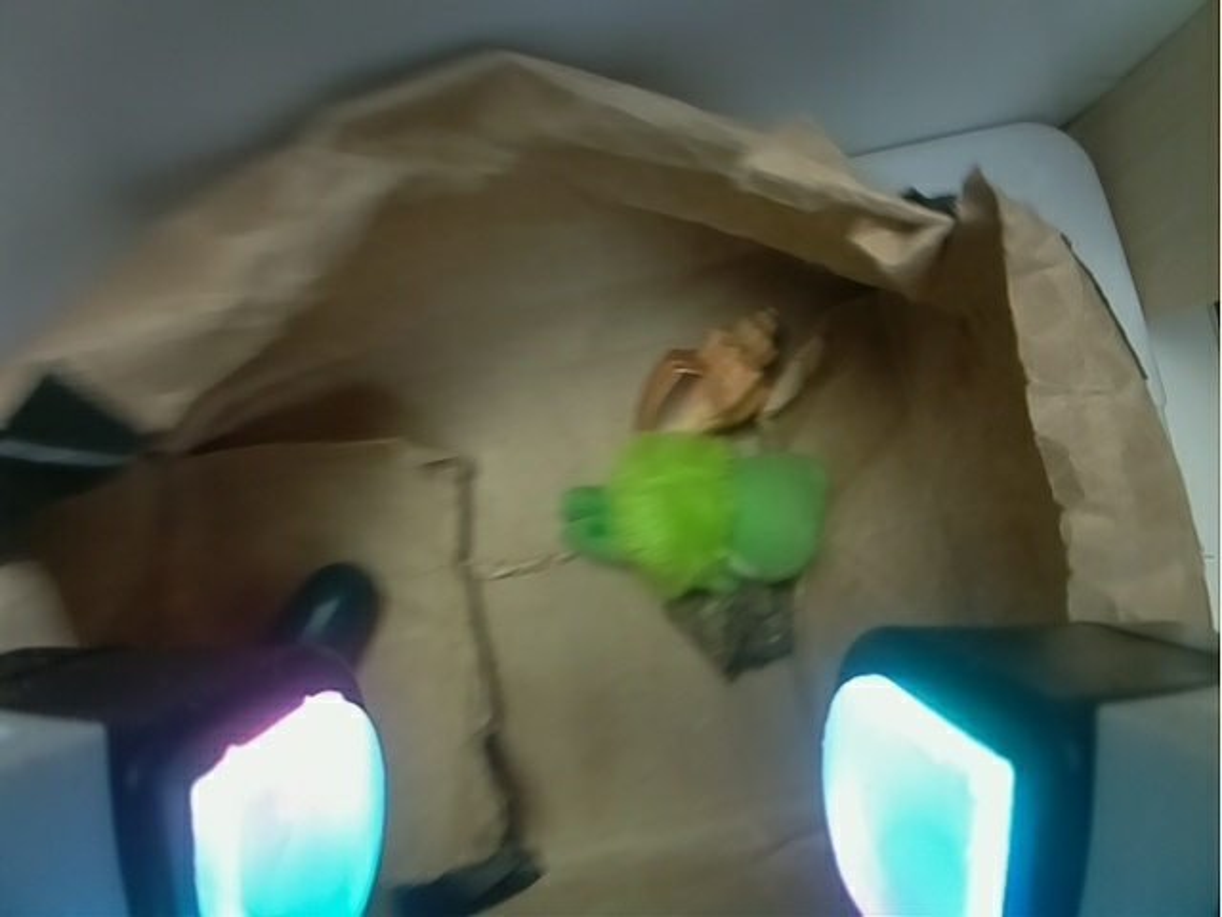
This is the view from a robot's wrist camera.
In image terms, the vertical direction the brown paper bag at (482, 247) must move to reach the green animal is down.
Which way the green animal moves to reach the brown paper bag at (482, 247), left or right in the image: left.
